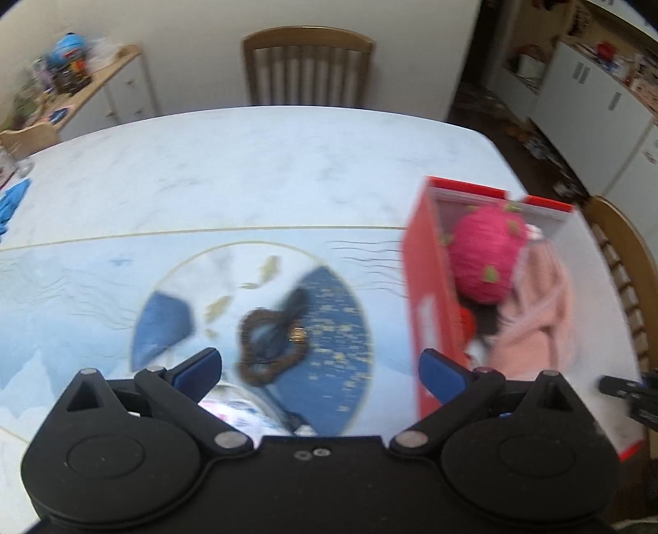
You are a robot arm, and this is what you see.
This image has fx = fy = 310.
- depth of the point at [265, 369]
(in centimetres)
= 26.4
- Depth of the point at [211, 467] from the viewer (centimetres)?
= 5.0
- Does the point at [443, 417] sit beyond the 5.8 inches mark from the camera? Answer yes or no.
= No
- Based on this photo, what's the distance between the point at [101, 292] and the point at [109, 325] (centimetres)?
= 5.0
